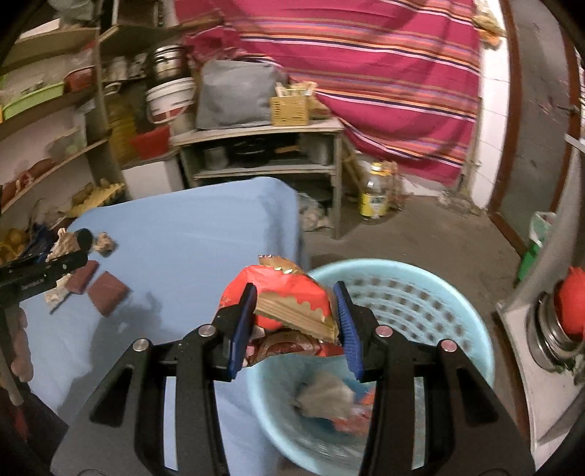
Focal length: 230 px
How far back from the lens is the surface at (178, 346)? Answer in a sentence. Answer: That's 6.4cm.
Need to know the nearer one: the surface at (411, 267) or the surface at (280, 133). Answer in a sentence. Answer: The surface at (411, 267) is closer to the camera.
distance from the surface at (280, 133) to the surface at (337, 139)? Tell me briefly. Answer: Close to 32.3cm.
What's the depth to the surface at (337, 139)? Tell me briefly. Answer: 84.3cm from the camera.
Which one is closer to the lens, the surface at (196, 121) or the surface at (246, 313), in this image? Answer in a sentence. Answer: The nearer one is the surface at (246, 313).
